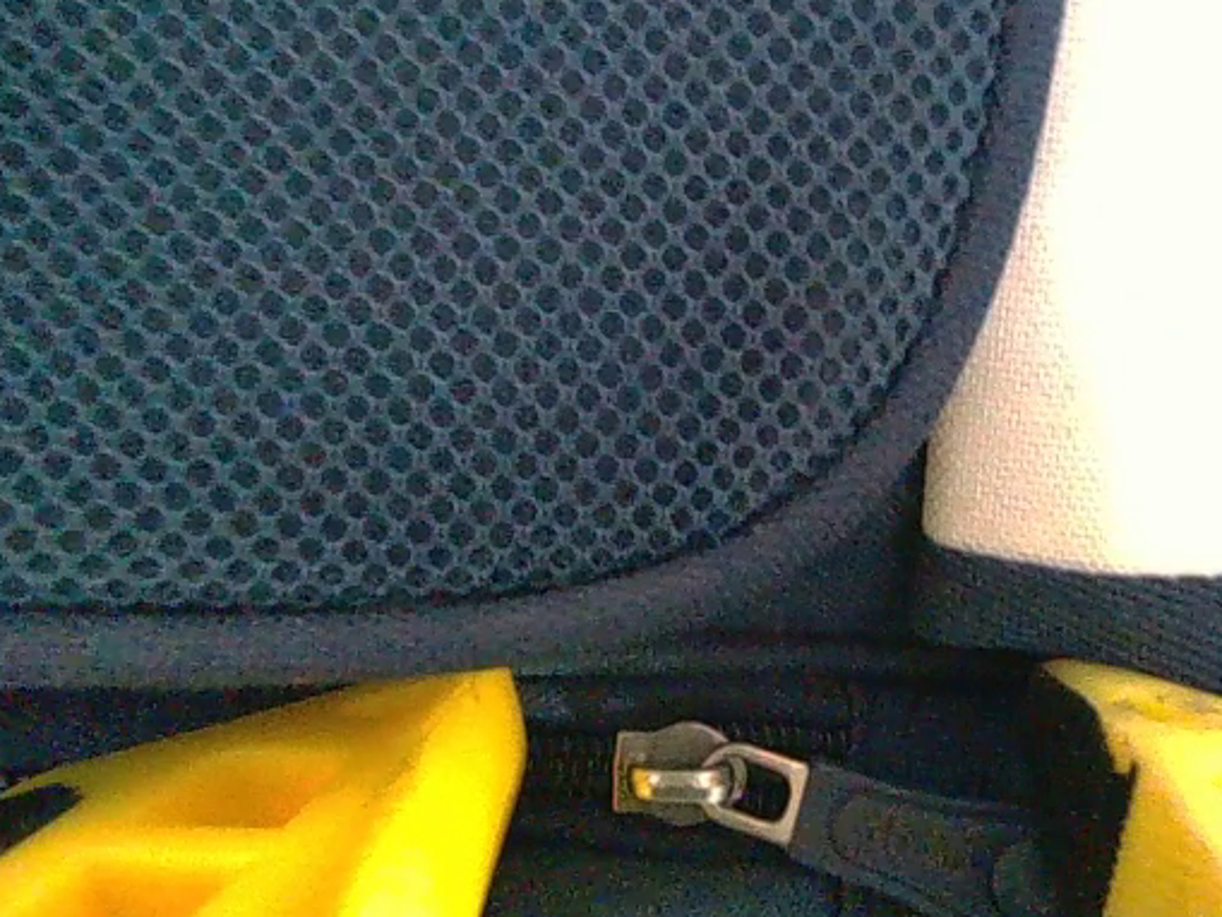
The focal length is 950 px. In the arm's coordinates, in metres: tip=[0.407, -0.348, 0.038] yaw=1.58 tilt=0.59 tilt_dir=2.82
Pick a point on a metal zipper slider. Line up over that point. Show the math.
Metal zipper slider: pixel (685, 776)
Going straight down, the gripper lands at: (761, 709)
Gap right in the picture: about -0.008 m
Gap up in the picture: about -0.006 m
Picture right, in the arm's axes = (cos(yaw), sin(yaw)) = (cos(1.58), sin(1.58)) = (-0.009, 1.000)
Picture up, in the arm's axes = (-sin(yaw), cos(yaw)) = (-1.000, -0.009)
Move = gap right * picture right + gap up * picture up = -0.008 * (-0.009, 1.000) + (-0.006) * (-1.000, -0.009) = (0.006, -0.008) m
Target = tip + move = (0.407, -0.348) + (0.006, -0.008) = (0.413, -0.356) m
Length of the move = sqrt(0.006^2 + (-0.008)^2) = 0.010 m
Lined up already (within 0.02 m)? 0.010 < 0.02, so yes
